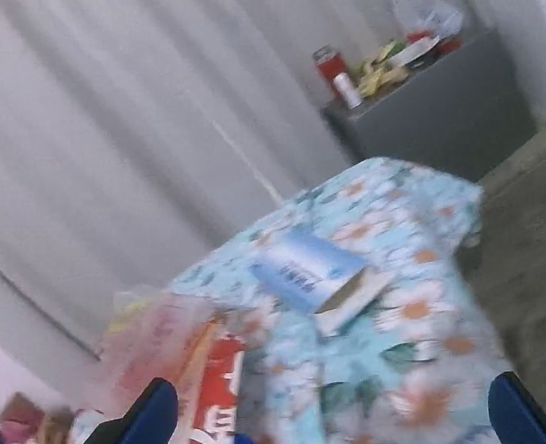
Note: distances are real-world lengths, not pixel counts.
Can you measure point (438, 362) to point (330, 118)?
~104.1 cm
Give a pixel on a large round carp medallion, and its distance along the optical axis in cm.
I'd need a view that shows the large round carp medallion, and this one doesn't.
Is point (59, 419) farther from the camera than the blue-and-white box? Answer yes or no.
yes
